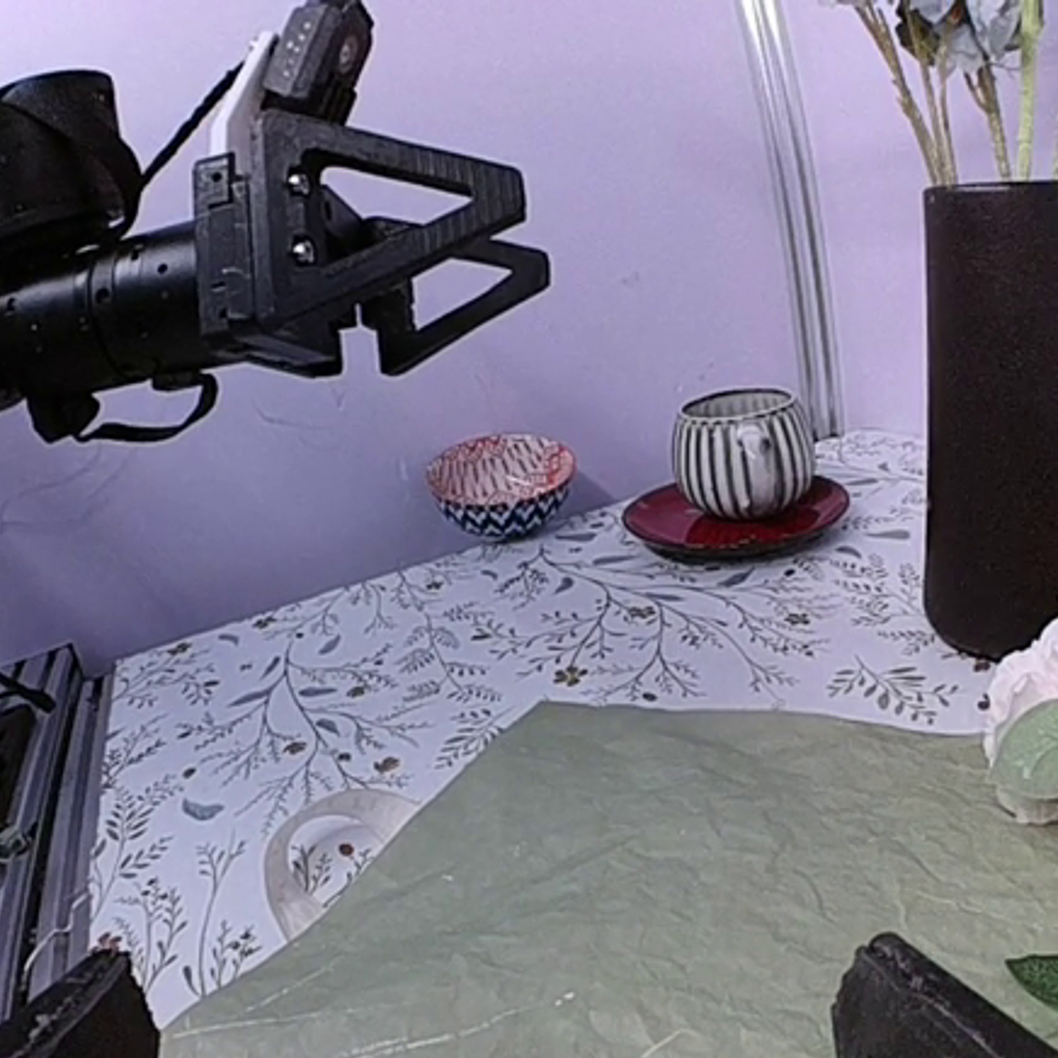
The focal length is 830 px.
the red saucer at [661, 515] ↔ the striped cup at [741, 438] distance: 9.3 cm
the red saucer at [661, 515] depth from viewpoint: 57.2 cm
the small patterned bowl at [498, 486] - width: 10.8 cm
